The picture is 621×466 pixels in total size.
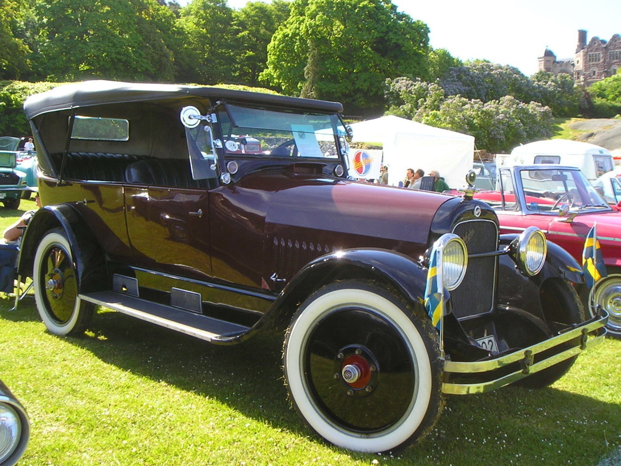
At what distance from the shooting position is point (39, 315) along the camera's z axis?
5.61 m

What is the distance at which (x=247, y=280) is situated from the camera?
3.87 metres

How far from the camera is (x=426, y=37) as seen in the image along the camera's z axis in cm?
4659

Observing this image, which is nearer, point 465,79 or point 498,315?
point 498,315

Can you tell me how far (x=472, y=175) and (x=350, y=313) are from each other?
1.41 meters

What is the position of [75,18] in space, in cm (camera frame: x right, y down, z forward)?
(-1743, -1594, 4006)

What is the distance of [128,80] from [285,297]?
4070 cm

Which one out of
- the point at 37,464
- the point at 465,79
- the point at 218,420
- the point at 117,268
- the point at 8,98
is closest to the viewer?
the point at 37,464

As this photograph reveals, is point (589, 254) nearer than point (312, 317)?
No

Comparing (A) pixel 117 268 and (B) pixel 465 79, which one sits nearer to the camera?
(A) pixel 117 268

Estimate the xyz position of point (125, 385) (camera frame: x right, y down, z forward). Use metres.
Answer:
(-1.32, 1.09, 3.87)

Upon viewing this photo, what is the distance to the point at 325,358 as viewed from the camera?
10.0 ft

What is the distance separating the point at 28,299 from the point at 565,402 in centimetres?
555

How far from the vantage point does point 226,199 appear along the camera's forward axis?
12.7 ft

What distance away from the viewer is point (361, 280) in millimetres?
2986

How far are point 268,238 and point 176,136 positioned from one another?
2.12 meters

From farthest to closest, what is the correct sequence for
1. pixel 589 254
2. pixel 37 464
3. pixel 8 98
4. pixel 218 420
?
1. pixel 8 98
2. pixel 589 254
3. pixel 218 420
4. pixel 37 464

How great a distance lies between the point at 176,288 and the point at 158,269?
0.29m

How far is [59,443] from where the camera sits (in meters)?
3.03

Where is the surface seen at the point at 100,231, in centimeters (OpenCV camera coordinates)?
(-187, -1, 483)

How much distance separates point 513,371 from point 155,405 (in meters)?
2.26

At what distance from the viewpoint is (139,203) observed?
14.5ft

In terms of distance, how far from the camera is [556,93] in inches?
2189
